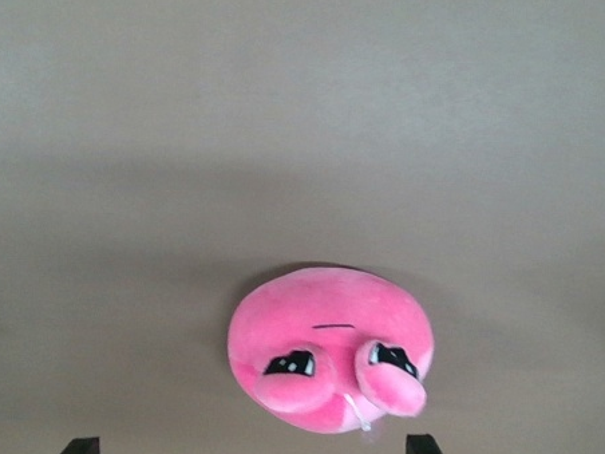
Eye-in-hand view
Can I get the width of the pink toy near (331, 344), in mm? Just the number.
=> 188
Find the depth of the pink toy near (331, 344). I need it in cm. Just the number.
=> 42.0
